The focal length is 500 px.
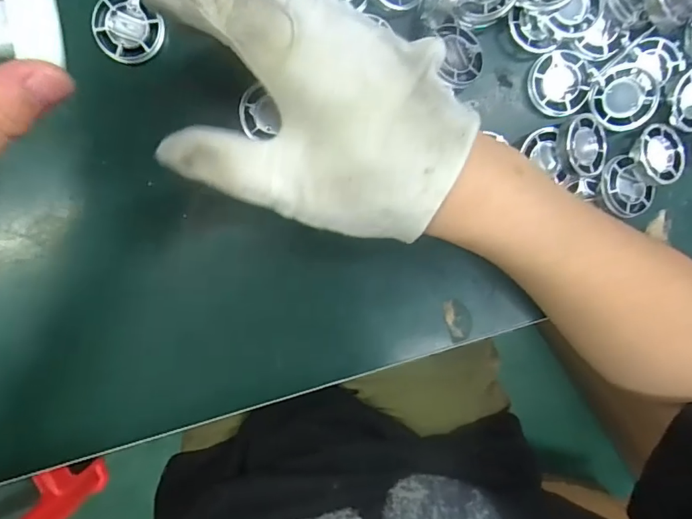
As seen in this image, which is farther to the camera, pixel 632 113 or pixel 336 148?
pixel 632 113

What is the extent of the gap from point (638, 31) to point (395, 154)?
22.1cm

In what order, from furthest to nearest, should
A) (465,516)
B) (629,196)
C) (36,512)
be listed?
(36,512)
(465,516)
(629,196)

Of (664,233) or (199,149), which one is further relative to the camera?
(664,233)

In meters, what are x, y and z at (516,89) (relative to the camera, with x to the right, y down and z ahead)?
(0.109, -0.109, 0.317)

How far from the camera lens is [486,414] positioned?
0.45 m

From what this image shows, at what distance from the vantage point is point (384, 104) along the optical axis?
0.628 ft

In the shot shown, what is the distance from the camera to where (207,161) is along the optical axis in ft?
0.67

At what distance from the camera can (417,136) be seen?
198mm

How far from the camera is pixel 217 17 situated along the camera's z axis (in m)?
0.18

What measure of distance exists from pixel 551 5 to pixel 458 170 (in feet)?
0.52

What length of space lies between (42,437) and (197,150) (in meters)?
0.25

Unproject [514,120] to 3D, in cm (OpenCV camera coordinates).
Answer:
(10.9, -9.0, 32.0)

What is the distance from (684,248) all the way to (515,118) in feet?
0.49

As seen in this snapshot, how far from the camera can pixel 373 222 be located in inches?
8.37

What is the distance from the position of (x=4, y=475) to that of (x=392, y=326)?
0.27m

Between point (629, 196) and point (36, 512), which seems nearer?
point (629, 196)

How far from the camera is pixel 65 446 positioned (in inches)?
12.89

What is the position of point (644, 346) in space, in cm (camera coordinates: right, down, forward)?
(16.8, 4.9, 27.9)

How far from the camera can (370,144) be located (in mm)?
194

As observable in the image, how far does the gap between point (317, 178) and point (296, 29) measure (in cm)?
5.6

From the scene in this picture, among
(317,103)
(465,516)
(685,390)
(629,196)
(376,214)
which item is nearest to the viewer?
(317,103)

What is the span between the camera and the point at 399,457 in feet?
1.31
